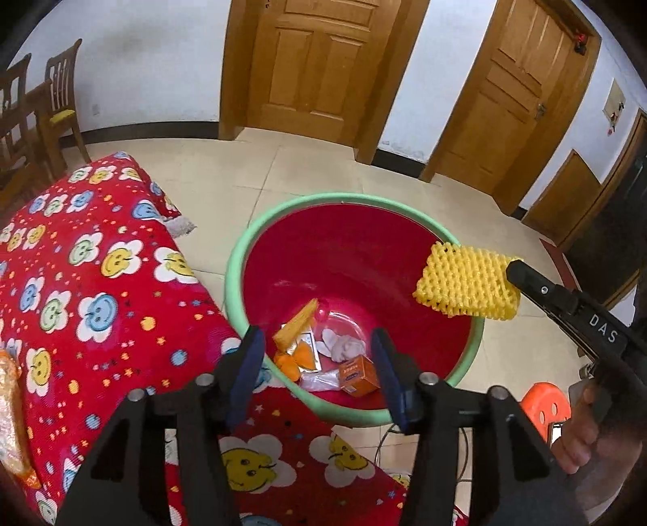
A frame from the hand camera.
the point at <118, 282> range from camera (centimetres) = 12.9
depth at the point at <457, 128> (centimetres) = 118.3
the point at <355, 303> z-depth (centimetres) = 43.2
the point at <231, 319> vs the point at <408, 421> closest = point at <408, 421>
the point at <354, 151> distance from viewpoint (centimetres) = 151.2
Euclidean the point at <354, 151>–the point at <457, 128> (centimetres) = 69.8
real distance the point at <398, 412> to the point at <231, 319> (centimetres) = 13.3
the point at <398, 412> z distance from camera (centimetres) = 7.0
